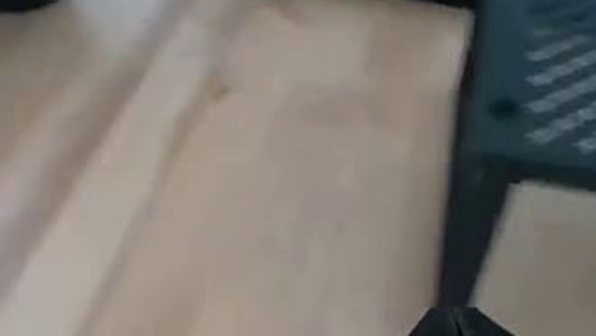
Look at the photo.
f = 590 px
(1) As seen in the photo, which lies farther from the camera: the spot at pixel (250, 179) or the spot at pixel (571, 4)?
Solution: The spot at pixel (250, 179).
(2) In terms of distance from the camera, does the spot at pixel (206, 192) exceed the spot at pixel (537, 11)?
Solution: Yes.
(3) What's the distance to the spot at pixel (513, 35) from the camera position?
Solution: 231 mm.
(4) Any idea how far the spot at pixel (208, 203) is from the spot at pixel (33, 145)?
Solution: 117 mm.
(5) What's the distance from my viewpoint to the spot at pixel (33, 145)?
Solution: 385 mm.
